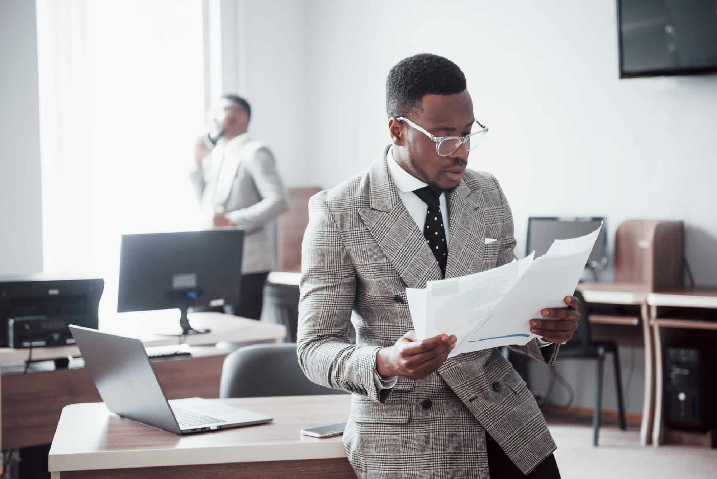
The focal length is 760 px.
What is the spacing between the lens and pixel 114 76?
4746 mm

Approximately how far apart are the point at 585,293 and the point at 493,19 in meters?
2.05

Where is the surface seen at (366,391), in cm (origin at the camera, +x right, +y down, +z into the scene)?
(1, 28, 141)

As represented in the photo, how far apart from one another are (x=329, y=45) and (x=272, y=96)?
63 centimetres

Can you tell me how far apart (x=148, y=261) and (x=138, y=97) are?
2.37m

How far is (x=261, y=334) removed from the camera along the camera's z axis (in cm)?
308

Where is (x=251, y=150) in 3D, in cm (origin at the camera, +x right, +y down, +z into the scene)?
(-58, -49, 411)

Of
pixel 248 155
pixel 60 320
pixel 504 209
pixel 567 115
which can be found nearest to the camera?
pixel 504 209

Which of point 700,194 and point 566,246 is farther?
point 700,194

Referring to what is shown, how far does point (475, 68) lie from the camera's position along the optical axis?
205 inches

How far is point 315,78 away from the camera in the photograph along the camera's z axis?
20.0 ft

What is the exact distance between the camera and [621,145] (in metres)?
4.68

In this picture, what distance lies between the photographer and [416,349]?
1224 millimetres

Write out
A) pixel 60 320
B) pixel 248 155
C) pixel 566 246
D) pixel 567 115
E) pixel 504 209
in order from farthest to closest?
1. pixel 567 115
2. pixel 248 155
3. pixel 60 320
4. pixel 504 209
5. pixel 566 246

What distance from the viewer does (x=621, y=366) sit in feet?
15.4

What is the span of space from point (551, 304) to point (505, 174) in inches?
152

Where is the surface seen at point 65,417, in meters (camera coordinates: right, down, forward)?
(-0.67, 0.41, 1.73)

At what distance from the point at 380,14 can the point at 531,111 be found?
4.80 feet

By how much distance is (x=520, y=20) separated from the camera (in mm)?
5016

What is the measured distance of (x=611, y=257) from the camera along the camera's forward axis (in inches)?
185

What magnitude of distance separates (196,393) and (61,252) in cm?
203

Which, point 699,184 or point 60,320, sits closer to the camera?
point 60,320

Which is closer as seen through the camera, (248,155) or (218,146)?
(248,155)
